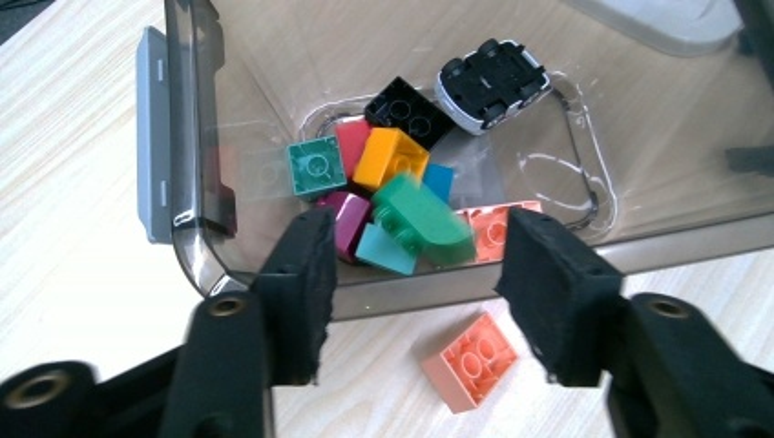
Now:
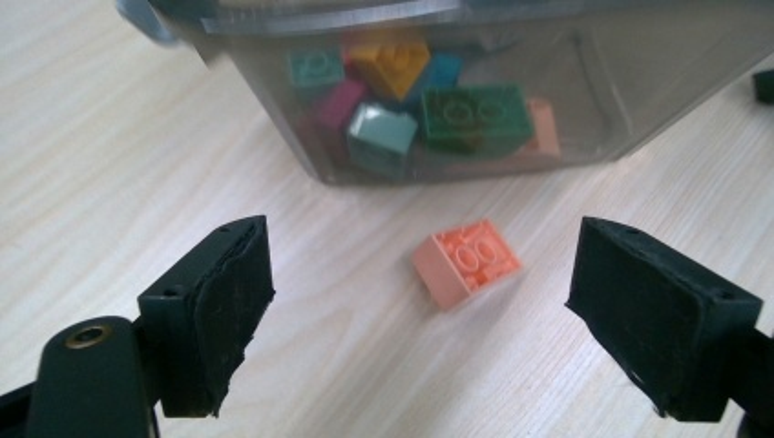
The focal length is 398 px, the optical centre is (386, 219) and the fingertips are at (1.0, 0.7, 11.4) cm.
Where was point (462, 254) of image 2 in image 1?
[467, 362]
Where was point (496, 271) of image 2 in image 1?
[495, 367]
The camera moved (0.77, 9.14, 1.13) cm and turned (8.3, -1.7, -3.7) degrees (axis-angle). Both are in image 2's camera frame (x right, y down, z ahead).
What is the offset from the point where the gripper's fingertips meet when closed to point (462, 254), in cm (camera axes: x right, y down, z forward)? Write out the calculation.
Same point in image 1: (467, 362)
Lens distortion: small
Without the rotation = (467, 362) rotated by (-8.3, 1.7, 3.7) degrees = (473, 438)
Shift in y = 438 - 254 = 184 px
Pixels from centre = 438 - 219 = 219 px
Depth = (focal length × move down - pixels from centre × move ahead) / shift = (398 × 9.14 - 219 × 1.13) / 184 = (3637.72 - 247.47) / 184 = 3390.25 / 184 = 18.4 cm
Right of the camera = (x - centre x) × depth / focal length = (462 - 386) × 18.4 / 398 = 3.5 cm
Down from the camera = (y - centre y) × depth / focal length = (254 - 219) × 18.4 / 398 = 1.6 cm
Offset = (right, down, depth) - fingertips = (3.5, 1.6, 18.4) - (1.0, 0.7, 11.4) = (2.5, 0.9, 7.0) cm
Between the fingers? no
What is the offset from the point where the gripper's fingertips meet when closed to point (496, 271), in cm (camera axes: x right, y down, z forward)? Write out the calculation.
Same point in image 1: (495, 367)
Lens distortion: small
Without the rotation = (495, 367) rotated by (-8.3, 1.7, 3.7) degrees = (503, 446)
Shift in y = 446 - 271 = 175 px
Pixels from centre = 446 - 219 = 227 px
Depth = (focal length × move down - pixels from centre × move ahead) / shift = (398 × 9.14 - 227 × 1.13) / 175 = (3637.72 - 256.51) / 175 = 3381.21 / 175 = 19.3 cm
Right of the camera = (x - centre x) × depth / focal length = (496 - 386) × 19.3 / 398 = 5.3 cm
Down from the camera = (y - centre y) × depth / focal length = (271 - 219) × 19.3 / 398 = 2.5 cm
Offset = (right, down, depth) - fingertips = (5.3, 2.5, 19.3) - (1.0, 0.7, 11.4) = (4.3, 1.8, 7.9) cm
Between the fingers? no
